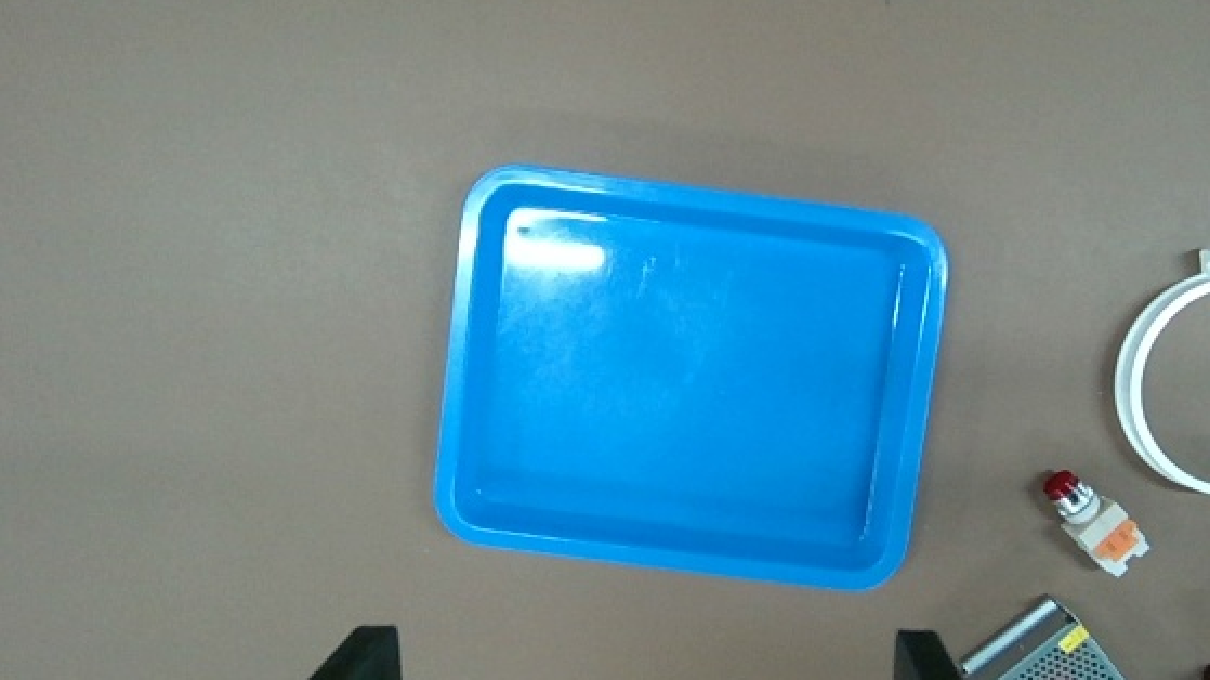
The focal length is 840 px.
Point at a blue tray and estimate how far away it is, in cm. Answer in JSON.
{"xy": [689, 371], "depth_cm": 60.8}
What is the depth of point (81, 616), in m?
0.613
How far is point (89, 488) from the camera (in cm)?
60.6
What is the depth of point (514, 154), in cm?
59.4
